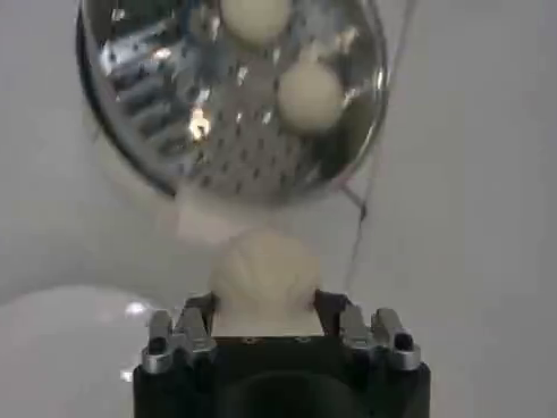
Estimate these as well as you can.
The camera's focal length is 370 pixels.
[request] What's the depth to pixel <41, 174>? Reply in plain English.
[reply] Looks like 0.410 m.
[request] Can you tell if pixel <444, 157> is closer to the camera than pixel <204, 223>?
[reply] no
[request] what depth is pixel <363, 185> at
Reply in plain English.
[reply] It's about 0.649 m away.
